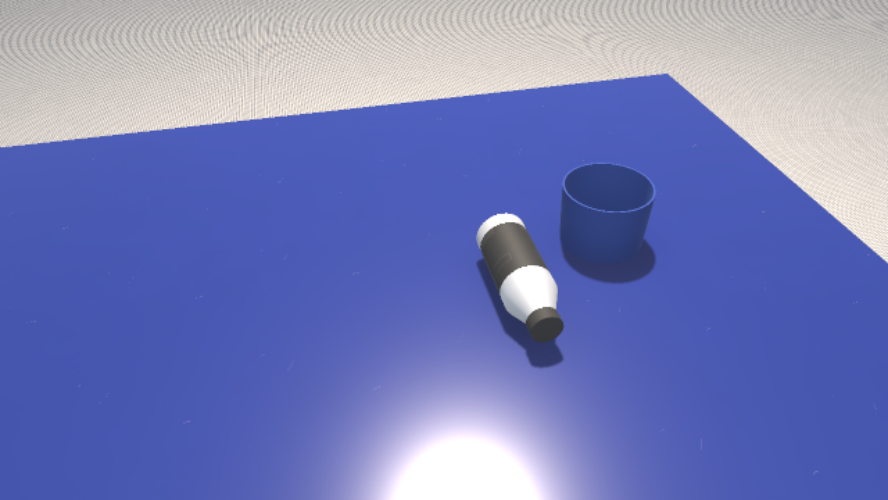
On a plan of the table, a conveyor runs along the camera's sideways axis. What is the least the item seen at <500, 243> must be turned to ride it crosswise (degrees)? 12
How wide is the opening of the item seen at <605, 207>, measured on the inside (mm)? 88
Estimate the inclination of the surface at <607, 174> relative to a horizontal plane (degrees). 88
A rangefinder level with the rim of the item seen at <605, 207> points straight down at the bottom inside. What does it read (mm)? 59
